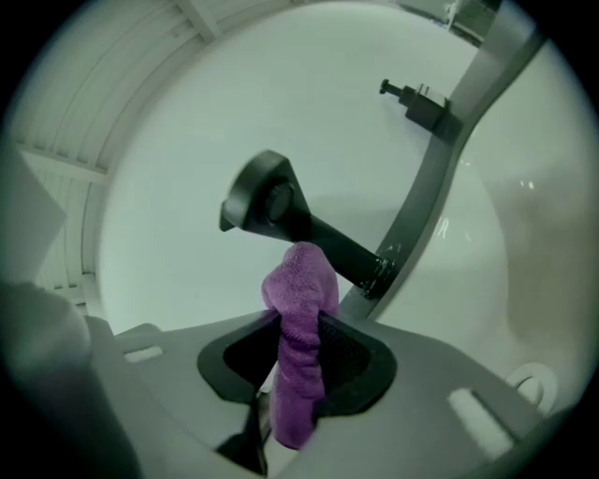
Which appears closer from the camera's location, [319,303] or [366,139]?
[319,303]

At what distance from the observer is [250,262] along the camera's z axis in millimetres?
256

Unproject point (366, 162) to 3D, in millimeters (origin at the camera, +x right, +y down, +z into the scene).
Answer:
(119, -137, 224)

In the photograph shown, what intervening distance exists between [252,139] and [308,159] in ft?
0.470

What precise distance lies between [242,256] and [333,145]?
0.901 feet

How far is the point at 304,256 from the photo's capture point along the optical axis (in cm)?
10.7

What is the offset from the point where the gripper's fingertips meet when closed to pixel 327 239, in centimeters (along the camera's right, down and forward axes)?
(3.4, -5.2, 3.3)

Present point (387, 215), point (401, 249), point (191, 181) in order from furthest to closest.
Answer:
point (191, 181) → point (387, 215) → point (401, 249)

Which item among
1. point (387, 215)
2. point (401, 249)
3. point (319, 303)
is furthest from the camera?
point (387, 215)

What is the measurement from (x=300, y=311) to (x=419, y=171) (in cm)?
28.8

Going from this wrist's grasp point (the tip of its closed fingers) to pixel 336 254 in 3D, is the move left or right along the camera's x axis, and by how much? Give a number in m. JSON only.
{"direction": "right", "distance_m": 0.043}

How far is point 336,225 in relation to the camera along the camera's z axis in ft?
0.752

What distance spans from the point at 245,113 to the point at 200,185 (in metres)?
0.216

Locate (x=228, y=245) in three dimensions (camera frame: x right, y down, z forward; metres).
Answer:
(-0.143, 0.015, 0.266)

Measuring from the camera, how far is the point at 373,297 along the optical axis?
12.9 cm

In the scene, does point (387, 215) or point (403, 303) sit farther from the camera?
point (387, 215)

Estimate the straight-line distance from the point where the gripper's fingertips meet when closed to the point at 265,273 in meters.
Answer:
0.154

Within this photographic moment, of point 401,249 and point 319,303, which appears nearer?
point 319,303

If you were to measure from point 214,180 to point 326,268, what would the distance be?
0.317 meters

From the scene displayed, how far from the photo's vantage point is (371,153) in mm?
223

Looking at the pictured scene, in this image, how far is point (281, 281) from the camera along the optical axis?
0.100 metres

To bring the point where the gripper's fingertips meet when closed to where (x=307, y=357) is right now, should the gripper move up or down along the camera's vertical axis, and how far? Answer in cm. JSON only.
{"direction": "down", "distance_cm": 2.5}

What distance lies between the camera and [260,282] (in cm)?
25.1

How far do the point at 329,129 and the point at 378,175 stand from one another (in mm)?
134

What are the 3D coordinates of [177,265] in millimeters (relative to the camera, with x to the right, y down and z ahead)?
(-320, 70, 296)

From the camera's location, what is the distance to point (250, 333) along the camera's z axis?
61mm

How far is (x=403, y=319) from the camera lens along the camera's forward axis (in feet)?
0.361
